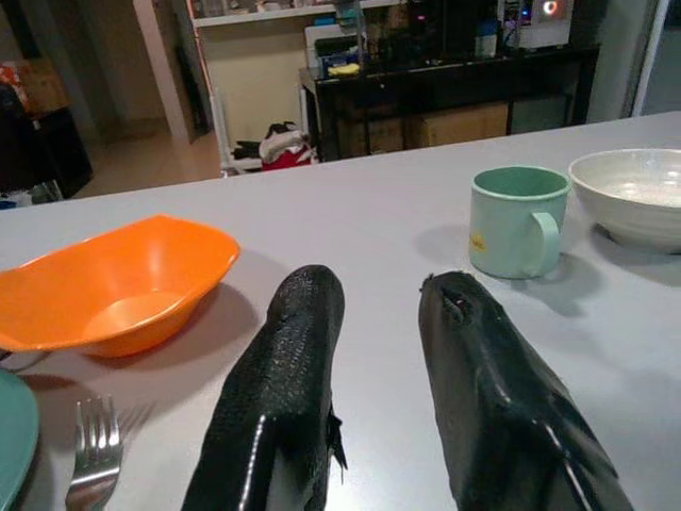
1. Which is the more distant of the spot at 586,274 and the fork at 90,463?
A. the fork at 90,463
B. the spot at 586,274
B
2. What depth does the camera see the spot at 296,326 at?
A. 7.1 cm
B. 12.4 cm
A
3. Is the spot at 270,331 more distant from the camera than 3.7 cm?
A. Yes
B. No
A
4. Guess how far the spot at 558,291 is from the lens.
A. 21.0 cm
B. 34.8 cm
B
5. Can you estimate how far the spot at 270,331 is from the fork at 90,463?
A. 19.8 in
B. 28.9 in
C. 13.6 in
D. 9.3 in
D
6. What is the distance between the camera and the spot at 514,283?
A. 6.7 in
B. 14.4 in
B
